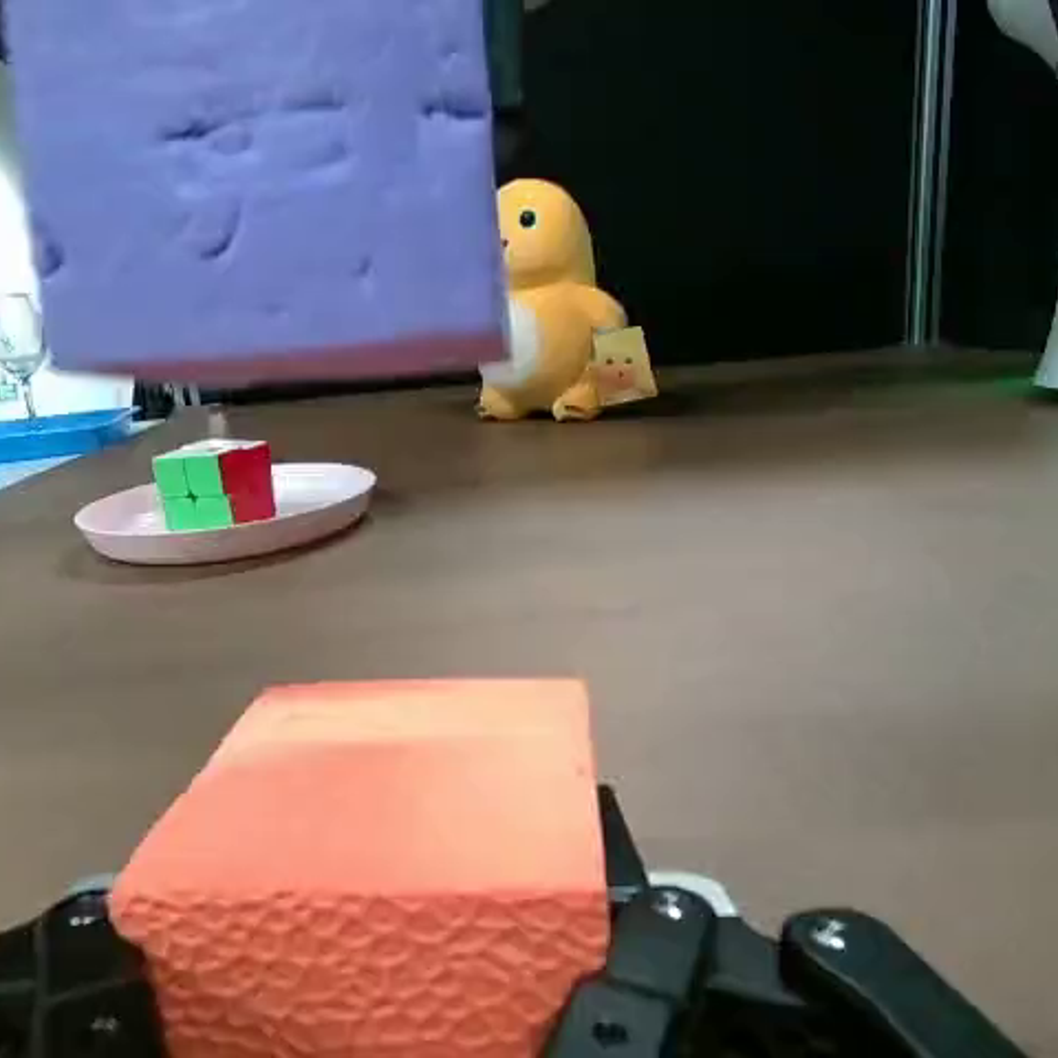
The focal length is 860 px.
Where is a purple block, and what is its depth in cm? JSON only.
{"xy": [254, 190], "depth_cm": 8.6}
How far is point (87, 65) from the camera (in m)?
0.087
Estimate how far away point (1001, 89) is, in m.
1.104
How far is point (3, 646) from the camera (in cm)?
36.7
